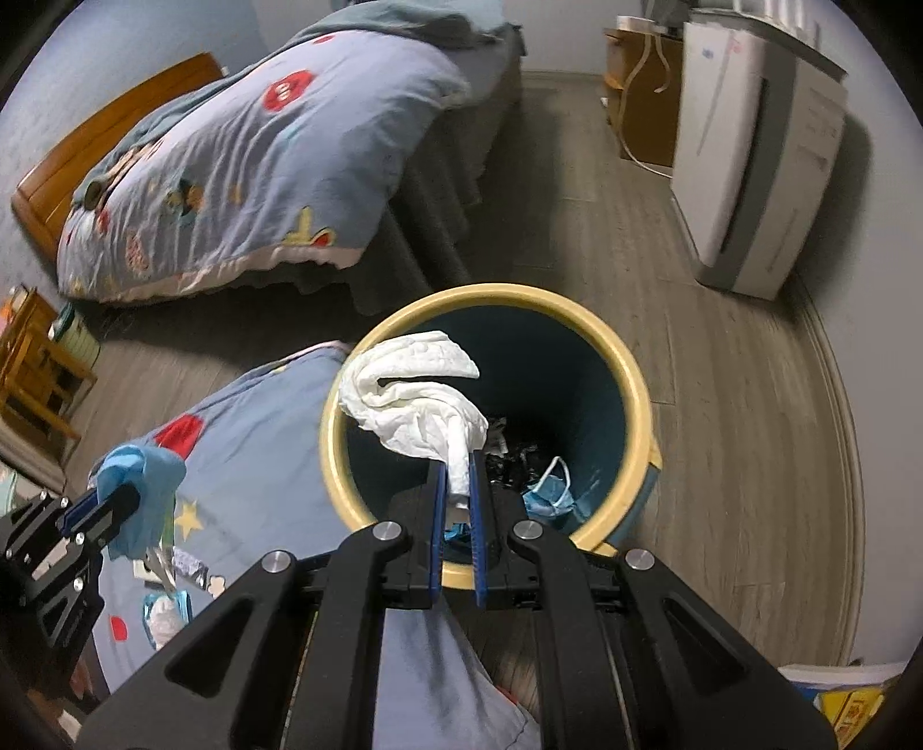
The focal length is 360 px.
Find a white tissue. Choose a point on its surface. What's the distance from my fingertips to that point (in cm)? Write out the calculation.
Where the fingertips would meet: at (459, 475), depth ≈ 12.9 cm
White tissue: at (421, 420), depth ≈ 12.3 cm
Forward = object depth - fingertip depth = 12.3 - 12.9 = -0.6 cm
Right of the fingertips ≈ -1.3 cm
Down from the fingertips ≈ -2.2 cm
Distance = √(forward² + right² + down²) = √((-0.6)² + (-1.3)² + (-2.2)²) = 2.6 cm
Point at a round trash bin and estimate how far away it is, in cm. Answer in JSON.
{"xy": [555, 368], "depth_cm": 34.7}
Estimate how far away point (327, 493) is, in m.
0.268
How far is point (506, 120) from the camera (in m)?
1.298
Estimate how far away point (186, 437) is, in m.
0.324
